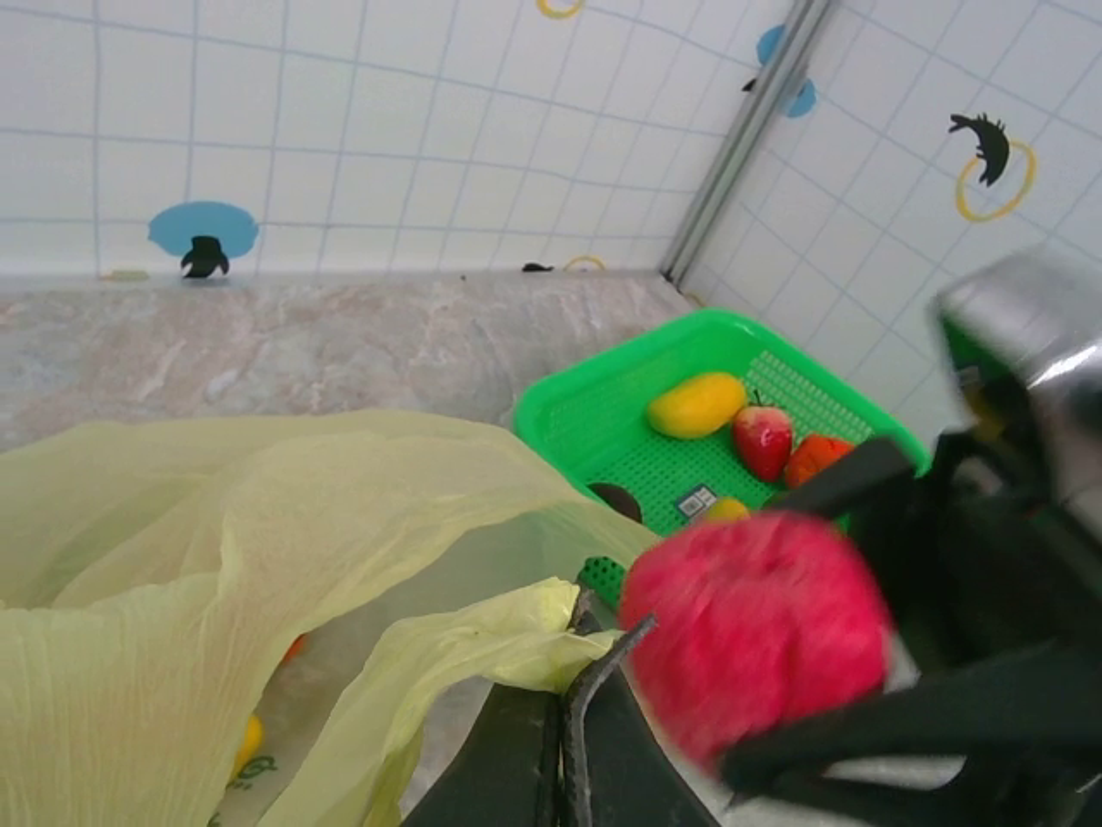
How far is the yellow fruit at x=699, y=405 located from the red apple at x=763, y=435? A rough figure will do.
Approximately 7cm.
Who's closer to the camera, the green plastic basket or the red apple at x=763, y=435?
It looks like the green plastic basket is nearer.
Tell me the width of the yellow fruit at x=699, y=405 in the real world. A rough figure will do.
Close to 5cm.
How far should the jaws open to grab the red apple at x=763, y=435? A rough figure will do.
It measures about 5cm.
